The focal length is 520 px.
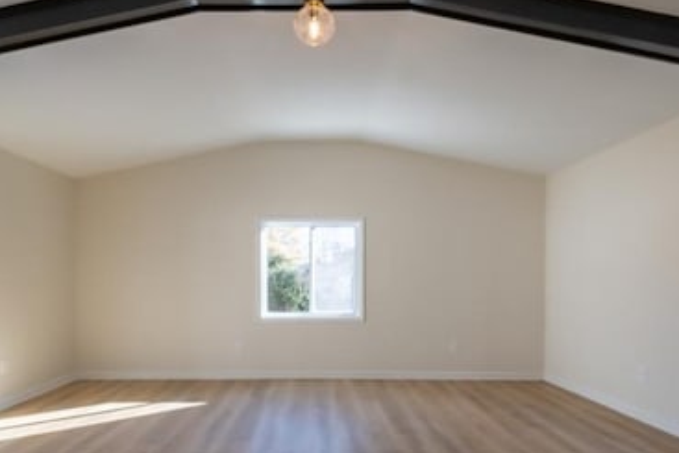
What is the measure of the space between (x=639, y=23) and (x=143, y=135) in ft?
14.0

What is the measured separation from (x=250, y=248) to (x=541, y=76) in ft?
12.1

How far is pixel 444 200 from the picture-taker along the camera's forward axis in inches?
248

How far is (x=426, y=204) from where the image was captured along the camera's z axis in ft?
20.7

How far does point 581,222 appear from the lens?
558 cm

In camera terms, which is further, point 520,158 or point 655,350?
point 520,158

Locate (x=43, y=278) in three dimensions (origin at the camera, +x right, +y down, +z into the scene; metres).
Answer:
(-3.17, 0.57, 5.43)

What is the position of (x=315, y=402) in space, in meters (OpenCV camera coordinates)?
(-0.24, 1.72, 4.95)

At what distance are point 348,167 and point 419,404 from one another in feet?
9.41

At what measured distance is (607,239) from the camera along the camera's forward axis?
16.7ft

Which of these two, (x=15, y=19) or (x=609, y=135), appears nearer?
(x=15, y=19)

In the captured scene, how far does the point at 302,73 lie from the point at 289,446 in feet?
9.19

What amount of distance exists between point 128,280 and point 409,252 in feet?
11.1

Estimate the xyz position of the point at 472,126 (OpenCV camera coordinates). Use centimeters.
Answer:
(126, -93, 510)

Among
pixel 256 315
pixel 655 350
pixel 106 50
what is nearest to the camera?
pixel 106 50

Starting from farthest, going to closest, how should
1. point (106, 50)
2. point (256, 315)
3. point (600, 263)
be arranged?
point (256, 315) → point (600, 263) → point (106, 50)

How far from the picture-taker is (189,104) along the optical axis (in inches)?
182

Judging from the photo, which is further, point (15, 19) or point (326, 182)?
point (326, 182)

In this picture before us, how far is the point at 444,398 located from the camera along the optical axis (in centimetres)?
520

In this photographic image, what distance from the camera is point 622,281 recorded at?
4.80m

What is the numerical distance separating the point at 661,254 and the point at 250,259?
163 inches

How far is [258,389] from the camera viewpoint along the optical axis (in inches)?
216

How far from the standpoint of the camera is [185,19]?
3207mm
